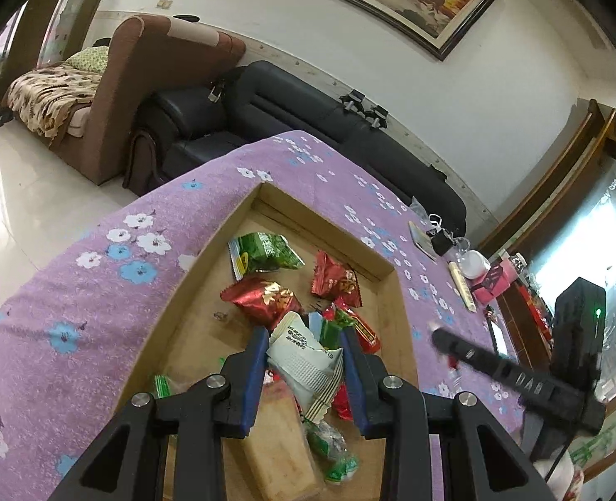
Give a pixel on the white snack packet, and its distance along the optical axis in m. Format: JSON
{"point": [306, 362], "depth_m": 0.104}
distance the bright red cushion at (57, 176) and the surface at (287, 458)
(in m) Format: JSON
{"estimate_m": null}
Can you see a brown armchair? Format: JSON
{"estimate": true}
Do you have the pale cracker bar in sight? Format: JSON
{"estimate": true}
